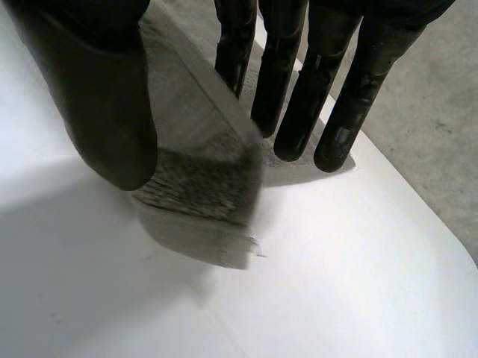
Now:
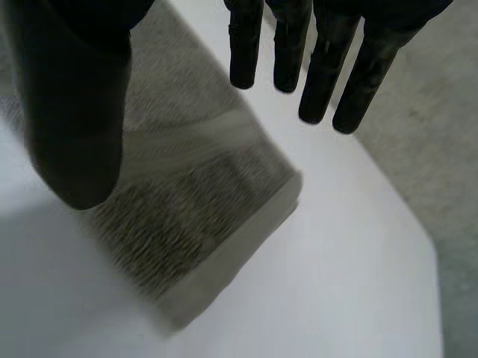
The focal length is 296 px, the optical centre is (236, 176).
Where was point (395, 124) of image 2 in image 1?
[422, 136]
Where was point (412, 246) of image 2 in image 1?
[456, 264]
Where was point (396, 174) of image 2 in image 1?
[426, 188]
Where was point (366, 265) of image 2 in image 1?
[424, 294]
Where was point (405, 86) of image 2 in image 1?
[430, 99]
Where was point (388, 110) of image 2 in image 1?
[414, 123]
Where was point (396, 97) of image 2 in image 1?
[421, 110]
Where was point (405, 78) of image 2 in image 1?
[430, 90]
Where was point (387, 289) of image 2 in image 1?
[449, 319]
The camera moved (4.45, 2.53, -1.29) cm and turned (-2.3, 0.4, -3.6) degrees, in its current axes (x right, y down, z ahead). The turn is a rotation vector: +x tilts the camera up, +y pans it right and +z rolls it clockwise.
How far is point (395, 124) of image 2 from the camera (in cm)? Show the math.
In image 1: (422, 136)
Lens distortion: small
Corrected for the turn = (422, 136) rotated by (2.3, -0.4, 3.6) degrees = (423, 136)
Disparity in x = 423 - 395 = 28 px
Pixels from centre = 423 - 236 = 187 px
Depth = (focal length × move right - pixels from centre × move ahead) / disparity = (296 × 4.45 - 187 × (-1.29)) / 28 = (1317.2 - (-241.23)) / 28 = 1558.43 / 28 = 55.7 cm
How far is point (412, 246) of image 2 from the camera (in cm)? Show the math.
In image 1: (456, 264)
Lens distortion: small
Corrected for the turn = (456, 264) rotated by (2.3, -0.4, 3.6) degrees = (445, 264)
Disparity in x = 445 - 412 = 33 px
Pixels from centre = 445 - 236 = 209 px
Depth = (focal length × move right - pixels from centre × move ahead) / disparity = (296 × 4.45 - 209 × (-1.29)) / 33 = (1317.2 - (-269.61)) / 33 = 1586.81 / 33 = 48.1 cm
